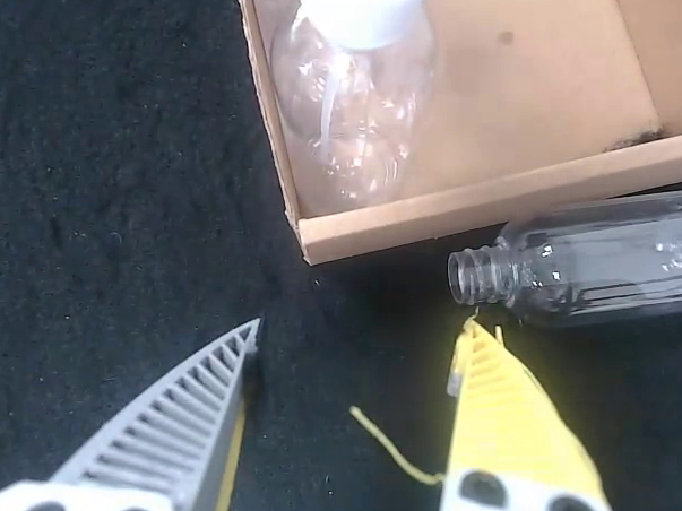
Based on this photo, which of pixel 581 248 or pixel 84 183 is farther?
pixel 84 183

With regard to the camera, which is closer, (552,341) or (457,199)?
(457,199)

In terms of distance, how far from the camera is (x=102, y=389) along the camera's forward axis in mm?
190

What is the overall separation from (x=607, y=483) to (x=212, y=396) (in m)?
0.16

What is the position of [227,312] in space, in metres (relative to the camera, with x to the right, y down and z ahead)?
(-0.043, 0.022, 0.195)

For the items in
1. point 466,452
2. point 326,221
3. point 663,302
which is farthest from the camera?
point 663,302

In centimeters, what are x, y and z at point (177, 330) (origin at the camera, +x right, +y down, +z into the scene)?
(-6.2, 2.9, 19.3)

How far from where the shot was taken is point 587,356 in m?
0.20

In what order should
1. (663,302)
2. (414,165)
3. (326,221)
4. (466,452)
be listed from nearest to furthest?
(466,452), (326,221), (663,302), (414,165)

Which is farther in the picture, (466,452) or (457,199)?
(457,199)

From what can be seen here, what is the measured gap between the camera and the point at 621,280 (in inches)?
6.73

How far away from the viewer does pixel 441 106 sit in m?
0.21

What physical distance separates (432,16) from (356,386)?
156 mm

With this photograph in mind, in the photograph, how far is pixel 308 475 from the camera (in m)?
0.18

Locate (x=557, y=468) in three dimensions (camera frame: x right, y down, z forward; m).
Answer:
(0.034, 0.033, 0.083)

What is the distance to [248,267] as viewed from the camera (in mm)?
198

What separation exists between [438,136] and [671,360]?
0.396ft

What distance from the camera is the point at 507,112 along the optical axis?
0.21 metres

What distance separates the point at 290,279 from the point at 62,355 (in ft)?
0.30

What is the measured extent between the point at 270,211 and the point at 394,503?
4.55 inches

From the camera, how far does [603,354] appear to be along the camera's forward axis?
0.20 m

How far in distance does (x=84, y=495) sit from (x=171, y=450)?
16 millimetres

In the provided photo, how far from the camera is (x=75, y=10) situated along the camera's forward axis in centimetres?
21.8
